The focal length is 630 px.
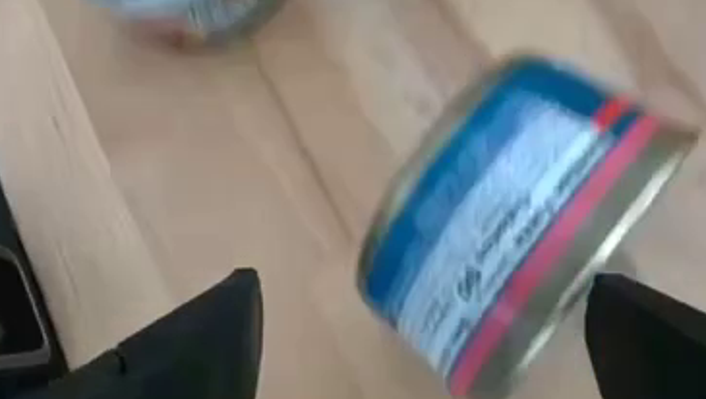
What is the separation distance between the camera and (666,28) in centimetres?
20.0

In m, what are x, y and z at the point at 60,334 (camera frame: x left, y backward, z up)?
(0.104, -0.225, -0.048)

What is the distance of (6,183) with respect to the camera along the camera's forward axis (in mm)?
242

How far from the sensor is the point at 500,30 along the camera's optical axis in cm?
21.2

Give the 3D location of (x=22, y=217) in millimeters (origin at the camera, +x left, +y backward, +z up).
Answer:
(125, -237, -7)

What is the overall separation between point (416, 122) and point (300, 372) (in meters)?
0.091

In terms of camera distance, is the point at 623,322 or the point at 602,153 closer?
the point at 623,322

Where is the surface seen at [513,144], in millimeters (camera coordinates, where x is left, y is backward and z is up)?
(-31, -121, 11)

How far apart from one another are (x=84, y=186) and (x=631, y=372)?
0.671 ft

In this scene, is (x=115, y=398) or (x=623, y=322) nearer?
(x=115, y=398)

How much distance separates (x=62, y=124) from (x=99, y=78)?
0.023 m

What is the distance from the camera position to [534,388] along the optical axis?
18.8 cm

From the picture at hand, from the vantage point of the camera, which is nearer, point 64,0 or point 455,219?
point 455,219

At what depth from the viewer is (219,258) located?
21.8cm

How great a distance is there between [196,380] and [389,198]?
6.8cm

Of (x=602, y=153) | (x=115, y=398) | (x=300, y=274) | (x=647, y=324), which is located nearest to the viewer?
(x=115, y=398)

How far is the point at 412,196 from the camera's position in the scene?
128 mm

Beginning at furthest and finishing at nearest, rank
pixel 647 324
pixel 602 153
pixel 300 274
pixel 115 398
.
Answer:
1. pixel 300 274
2. pixel 602 153
3. pixel 647 324
4. pixel 115 398

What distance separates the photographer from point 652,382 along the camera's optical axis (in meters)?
0.083

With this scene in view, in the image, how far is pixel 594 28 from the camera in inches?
8.08

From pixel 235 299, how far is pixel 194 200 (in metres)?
0.138

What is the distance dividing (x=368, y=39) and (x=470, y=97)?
0.100 m

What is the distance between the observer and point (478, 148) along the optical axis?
4.84 inches
